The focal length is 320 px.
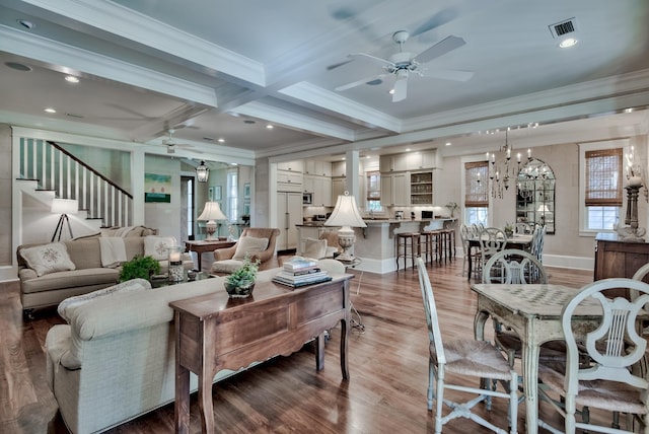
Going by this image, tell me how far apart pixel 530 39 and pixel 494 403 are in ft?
10.5

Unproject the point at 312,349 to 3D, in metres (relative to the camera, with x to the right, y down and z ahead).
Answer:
(-0.11, 1.22, 2.97)

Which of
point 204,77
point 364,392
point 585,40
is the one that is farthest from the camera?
point 204,77

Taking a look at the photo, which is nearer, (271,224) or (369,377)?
(369,377)

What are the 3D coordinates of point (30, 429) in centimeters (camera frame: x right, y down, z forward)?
(-169, 122, 185)

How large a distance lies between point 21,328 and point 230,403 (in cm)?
295

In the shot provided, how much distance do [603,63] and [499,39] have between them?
1504 millimetres

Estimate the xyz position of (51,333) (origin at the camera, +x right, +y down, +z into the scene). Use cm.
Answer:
(-179, 76, 211)

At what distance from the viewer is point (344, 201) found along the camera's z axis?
3.45 metres

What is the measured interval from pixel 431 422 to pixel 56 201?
21.5 ft

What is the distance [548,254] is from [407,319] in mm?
5392

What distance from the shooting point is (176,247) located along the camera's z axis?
3447 mm

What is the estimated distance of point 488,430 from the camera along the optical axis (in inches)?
73.2

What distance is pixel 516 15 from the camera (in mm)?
2703

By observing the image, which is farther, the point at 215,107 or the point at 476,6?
the point at 215,107

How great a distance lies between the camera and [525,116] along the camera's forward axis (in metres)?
4.67

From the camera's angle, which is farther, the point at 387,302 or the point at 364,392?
the point at 387,302

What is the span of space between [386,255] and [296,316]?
15.3ft

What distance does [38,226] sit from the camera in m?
5.95

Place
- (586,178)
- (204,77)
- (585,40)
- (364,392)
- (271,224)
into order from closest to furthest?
(364,392) → (585,40) → (204,77) → (586,178) → (271,224)

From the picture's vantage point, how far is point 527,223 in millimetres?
7441

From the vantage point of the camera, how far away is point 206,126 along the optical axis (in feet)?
20.3

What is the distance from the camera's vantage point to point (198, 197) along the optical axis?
11672 millimetres
